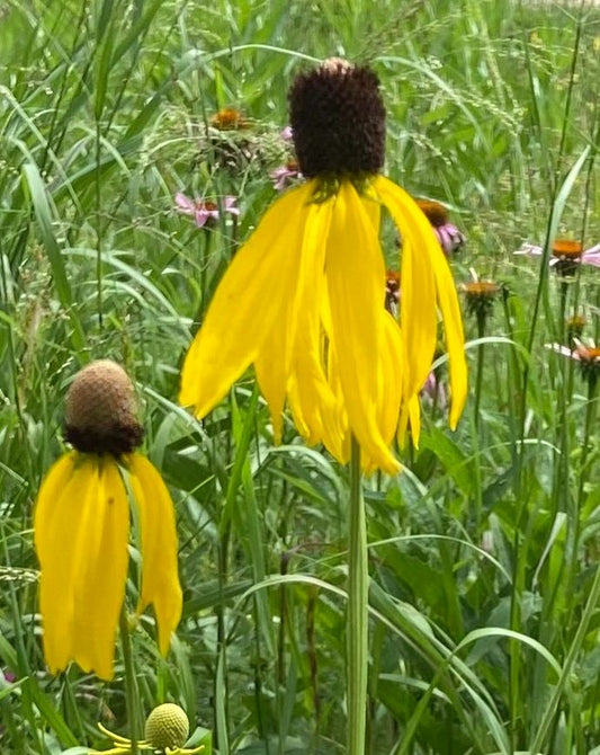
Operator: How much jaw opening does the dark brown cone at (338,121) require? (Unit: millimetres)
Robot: 16
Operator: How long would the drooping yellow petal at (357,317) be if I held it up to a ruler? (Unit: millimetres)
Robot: 46
